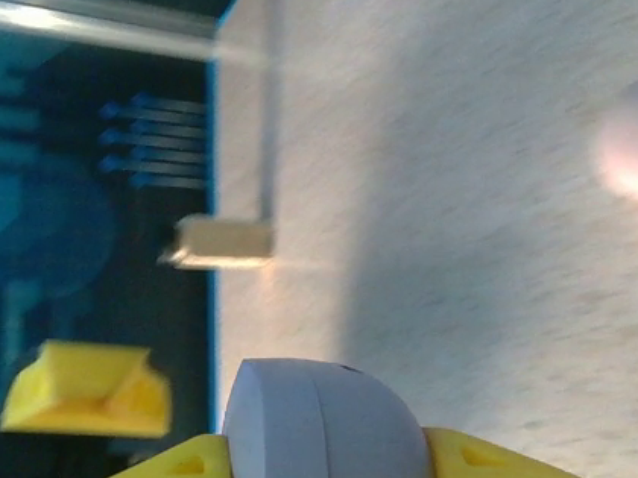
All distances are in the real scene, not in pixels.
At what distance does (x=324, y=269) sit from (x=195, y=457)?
1.288ft

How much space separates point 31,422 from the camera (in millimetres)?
193

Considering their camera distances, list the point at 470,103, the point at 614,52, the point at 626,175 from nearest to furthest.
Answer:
the point at 626,175 < the point at 614,52 < the point at 470,103

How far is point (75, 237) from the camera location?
754 millimetres

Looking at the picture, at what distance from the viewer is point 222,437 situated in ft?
0.292

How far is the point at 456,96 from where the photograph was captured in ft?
1.084

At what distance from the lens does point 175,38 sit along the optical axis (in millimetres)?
821

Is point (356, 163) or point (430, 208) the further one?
point (356, 163)

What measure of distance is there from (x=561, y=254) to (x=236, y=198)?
0.482 m

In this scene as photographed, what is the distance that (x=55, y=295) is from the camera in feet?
2.403

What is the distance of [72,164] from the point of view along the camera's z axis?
767mm

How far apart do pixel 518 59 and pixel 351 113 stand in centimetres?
17.1

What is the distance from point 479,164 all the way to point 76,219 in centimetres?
59.5

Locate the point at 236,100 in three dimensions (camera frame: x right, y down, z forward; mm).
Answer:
(-98, -164, 709)

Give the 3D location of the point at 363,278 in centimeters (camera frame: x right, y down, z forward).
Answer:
(3.1, 2.8, 41.7)

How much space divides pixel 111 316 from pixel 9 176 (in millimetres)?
212

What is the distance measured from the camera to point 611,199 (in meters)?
0.238

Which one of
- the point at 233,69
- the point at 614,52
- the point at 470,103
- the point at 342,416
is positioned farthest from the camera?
the point at 233,69

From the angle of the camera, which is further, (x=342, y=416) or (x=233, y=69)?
(x=233, y=69)

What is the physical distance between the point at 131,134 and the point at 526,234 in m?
0.648

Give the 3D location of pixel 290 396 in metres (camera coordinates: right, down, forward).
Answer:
(-0.004, 0.021, 0.080)

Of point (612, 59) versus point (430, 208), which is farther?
point (430, 208)

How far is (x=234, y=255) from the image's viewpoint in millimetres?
560
